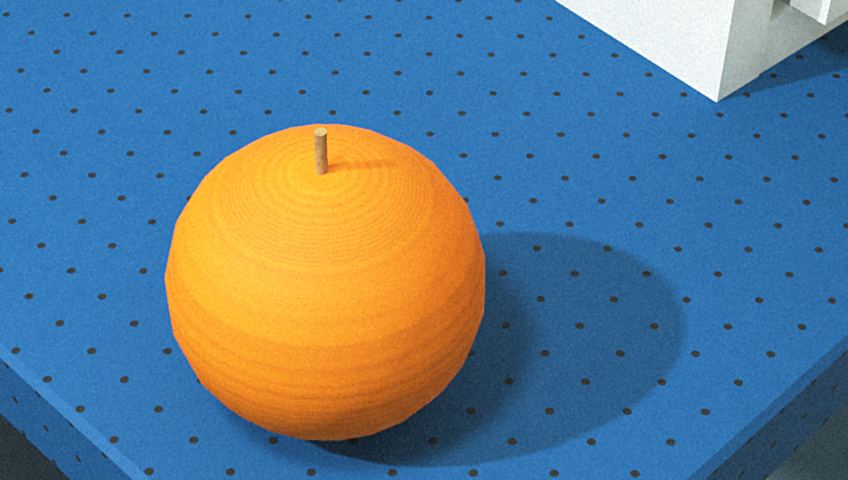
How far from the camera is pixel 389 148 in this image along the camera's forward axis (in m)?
0.332

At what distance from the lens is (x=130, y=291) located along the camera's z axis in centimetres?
38.3

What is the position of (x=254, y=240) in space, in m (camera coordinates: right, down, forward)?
(-0.033, 0.000, 0.313)

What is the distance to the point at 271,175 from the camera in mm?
322

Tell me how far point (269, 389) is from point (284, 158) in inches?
1.83

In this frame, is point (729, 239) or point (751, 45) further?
point (751, 45)

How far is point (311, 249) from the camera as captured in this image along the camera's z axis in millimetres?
311

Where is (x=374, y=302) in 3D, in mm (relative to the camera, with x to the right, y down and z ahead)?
(-10, 12, 311)

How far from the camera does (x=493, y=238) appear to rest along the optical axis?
398 mm

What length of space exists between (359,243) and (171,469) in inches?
2.83

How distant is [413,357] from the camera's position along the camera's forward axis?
31.9cm

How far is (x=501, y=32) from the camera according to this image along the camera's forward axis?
459 mm

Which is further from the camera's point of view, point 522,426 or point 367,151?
point 522,426

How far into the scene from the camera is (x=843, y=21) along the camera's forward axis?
0.464 m

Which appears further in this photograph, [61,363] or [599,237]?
[599,237]

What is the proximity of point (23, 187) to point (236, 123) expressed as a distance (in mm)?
58

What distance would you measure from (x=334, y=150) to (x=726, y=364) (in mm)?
107

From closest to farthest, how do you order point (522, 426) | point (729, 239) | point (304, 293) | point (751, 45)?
point (304, 293) < point (522, 426) < point (729, 239) < point (751, 45)

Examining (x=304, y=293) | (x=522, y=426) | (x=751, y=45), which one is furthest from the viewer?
(x=751, y=45)

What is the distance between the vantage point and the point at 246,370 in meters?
0.317

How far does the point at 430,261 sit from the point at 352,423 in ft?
0.122

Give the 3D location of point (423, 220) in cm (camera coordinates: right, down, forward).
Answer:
(0.0, -0.4, 32.0)

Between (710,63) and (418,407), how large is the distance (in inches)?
5.92
